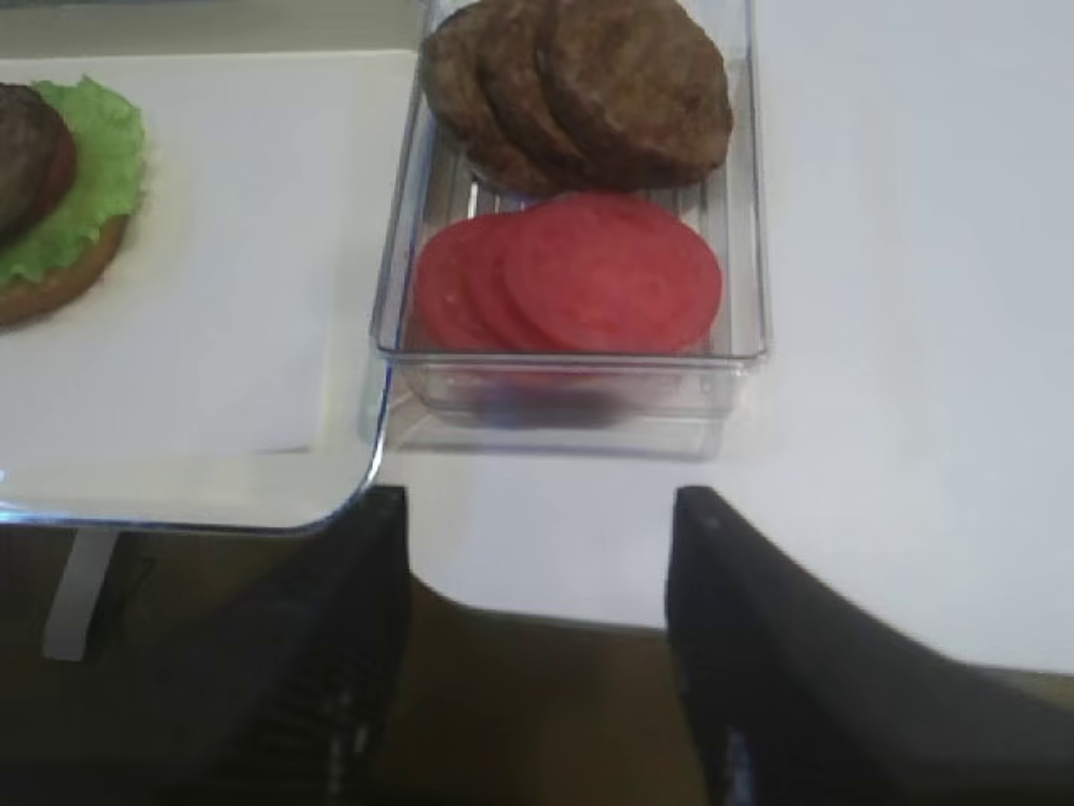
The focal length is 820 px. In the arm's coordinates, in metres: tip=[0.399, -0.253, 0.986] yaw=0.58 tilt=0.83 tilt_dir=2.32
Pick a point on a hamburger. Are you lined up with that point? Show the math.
Hamburger: at (72, 141)
Where the gripper would land, going straight down: (621, 662)
Gap right in the image ≈ -0.225 m
Gap up in the image ≈ 0.211 m
Image right, in the arm's axes = (cos(yaw), sin(yaw)) = (cos(0.58), sin(0.58)) = (0.836, 0.548)
Image up, in the arm's axes = (-sin(yaw), cos(yaw)) = (-0.548, 0.836)
Move = gap right · image right + gap up · image up = -0.225 · (0.836, 0.548) + 0.211 · (-0.548, 0.836) = (-0.304, 0.053) m
Goal = tip + move = (0.399, -0.253) + (-0.304, 0.053) = (0.095, -0.200) m
Distance to move = √((-0.304)² + 0.053²) = 0.309 m
Lined up (within 0.02 m)? 0.309 ≥ 0.02, so no
